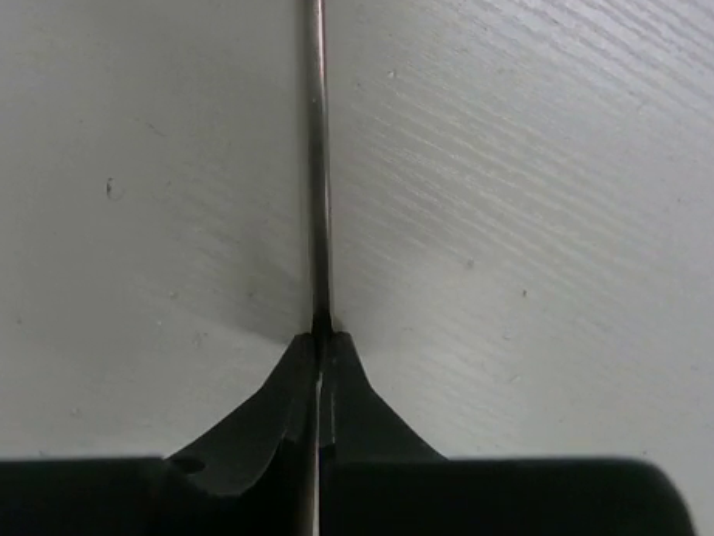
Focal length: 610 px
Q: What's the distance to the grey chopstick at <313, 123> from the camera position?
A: Around 5 in
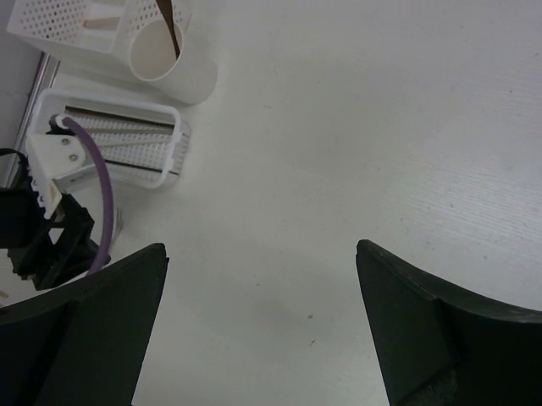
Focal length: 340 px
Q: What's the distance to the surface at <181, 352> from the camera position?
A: Around 16 in
